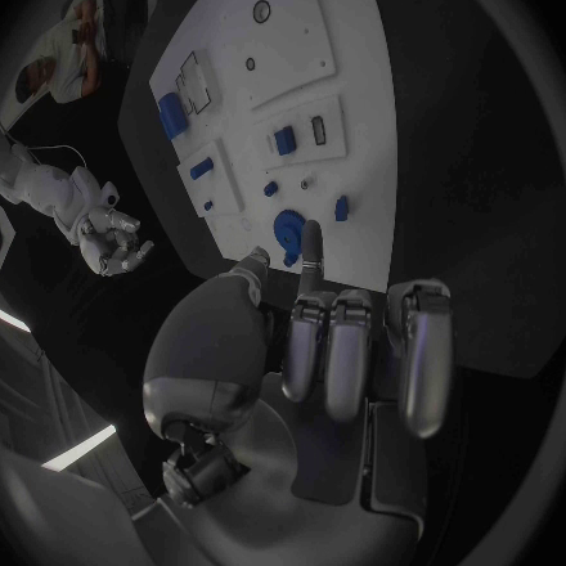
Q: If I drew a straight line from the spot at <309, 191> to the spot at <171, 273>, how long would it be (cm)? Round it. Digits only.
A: 132
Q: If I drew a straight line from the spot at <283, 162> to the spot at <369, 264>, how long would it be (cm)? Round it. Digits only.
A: 16
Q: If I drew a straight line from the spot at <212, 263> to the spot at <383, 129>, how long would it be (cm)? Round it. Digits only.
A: 50
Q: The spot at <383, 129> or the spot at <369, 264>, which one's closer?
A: spot at <383, 129>
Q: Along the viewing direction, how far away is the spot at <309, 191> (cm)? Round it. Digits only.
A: 21
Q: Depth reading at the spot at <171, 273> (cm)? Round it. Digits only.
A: 119
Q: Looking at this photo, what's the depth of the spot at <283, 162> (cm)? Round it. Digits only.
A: 20
